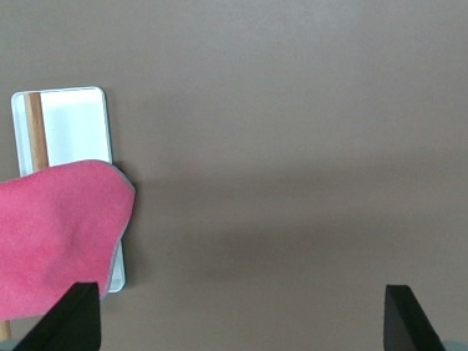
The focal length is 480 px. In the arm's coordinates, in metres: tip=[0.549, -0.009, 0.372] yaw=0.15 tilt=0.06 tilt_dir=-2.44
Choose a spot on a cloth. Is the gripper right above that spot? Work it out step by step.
Cloth: at (41, 237)
Where the gripper would land: (284, 125)
Error right in the image ≈ -0.220 m
Error up in the image ≈ -0.083 m
Image right, in the arm's axes = (cos(yaw), sin(yaw)) = (cos(0.15), sin(0.15)) = (0.989, 0.149)
Image up, in the arm's axes = (-sin(yaw), cos(yaw)) = (-0.149, 0.989)
Move = error right * image right + error up * image up = -0.220 * (0.989, 0.149) + (-0.083) * (-0.149, 0.989) = (-0.205, -0.115) m
New position = tip + move = (0.549, -0.009) + (-0.205, -0.115) = (0.344, -0.124) m
Distance to move = sqrt((-0.205)^2 + (-0.115)^2) = 0.235 m
Lined up (within 0.02 m)? 0.235 >= 0.02, so no
